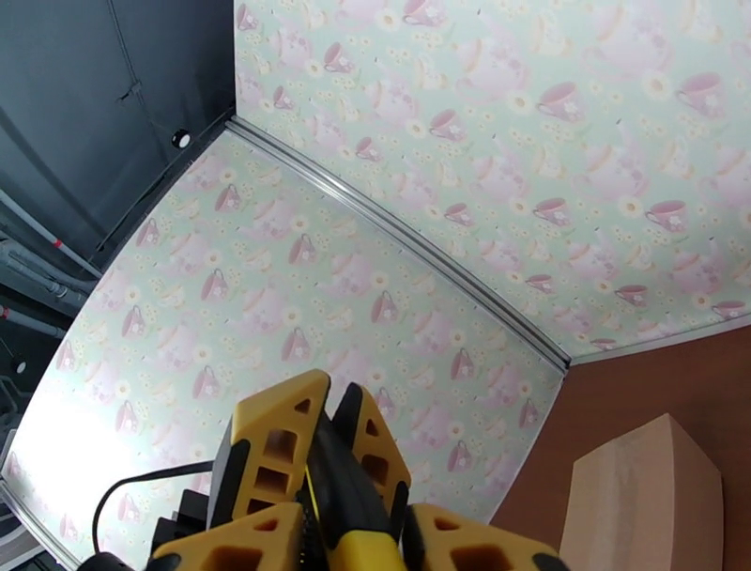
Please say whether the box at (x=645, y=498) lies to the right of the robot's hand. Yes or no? Yes
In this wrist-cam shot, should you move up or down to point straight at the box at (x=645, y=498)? Down
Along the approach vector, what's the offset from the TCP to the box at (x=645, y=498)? 79 mm
